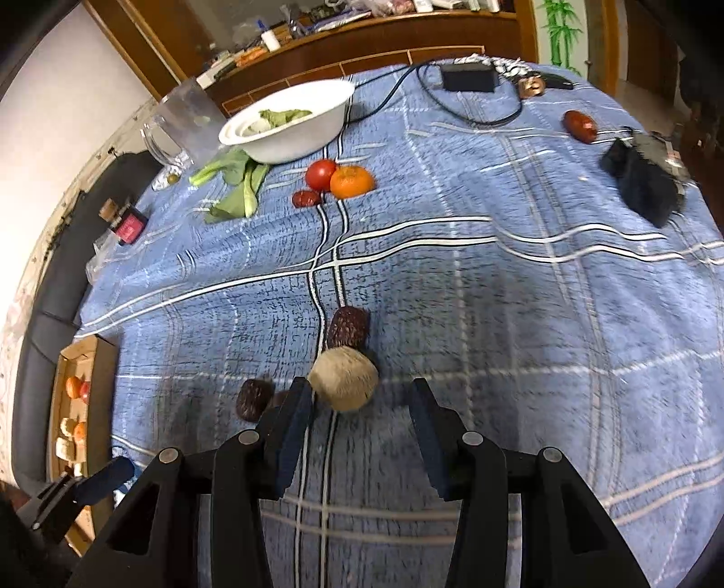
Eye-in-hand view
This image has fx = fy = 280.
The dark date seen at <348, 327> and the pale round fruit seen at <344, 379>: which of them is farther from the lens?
The dark date
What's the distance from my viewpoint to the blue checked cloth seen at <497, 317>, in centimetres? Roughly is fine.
13 cm
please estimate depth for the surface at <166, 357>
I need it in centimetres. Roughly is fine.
20 cm
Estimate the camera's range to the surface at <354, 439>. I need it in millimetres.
129 mm
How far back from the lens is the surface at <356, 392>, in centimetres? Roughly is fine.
12 cm
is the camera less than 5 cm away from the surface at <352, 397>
No
